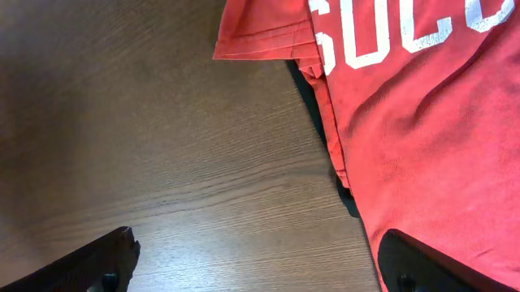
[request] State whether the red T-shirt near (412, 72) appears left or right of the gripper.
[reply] Right.
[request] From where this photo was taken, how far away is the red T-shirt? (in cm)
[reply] About 16.9 centimeters.
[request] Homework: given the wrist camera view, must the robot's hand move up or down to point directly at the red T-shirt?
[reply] Up.
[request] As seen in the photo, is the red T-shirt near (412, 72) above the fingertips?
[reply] Yes.
